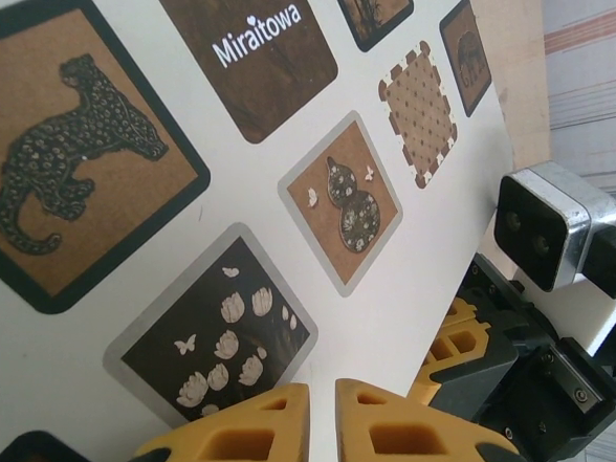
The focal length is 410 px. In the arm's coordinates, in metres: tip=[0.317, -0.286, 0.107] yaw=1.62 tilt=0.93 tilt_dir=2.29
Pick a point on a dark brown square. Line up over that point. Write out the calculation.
Dark brown square: pixel (259, 58)
Where the gripper would land: (290, 389)
Offset right in the picture ≈ -0.013 m
Offset up in the picture ≈ 0.078 m
Picture right, in the arm's axes = (cos(yaw), sin(yaw)) = (cos(1.62), sin(1.62)) = (-0.049, 0.999)
Picture up, in the arm's axes = (-sin(yaw), cos(yaw)) = (-0.999, -0.049)
Move = offset right · picture right + offset up · picture up = -0.013 · (-0.049, 0.999) + 0.078 · (-0.999, -0.049) = (-0.077, -0.017) m
New position = tip + move = (0.317, -0.286) + (-0.077, -0.017) = (0.240, -0.303) m
Length of the move = √((-0.077)² + (-0.017)²) = 0.079 m
Lined up before moving (within 0.02 m)? 0.079 ≥ 0.02, so no
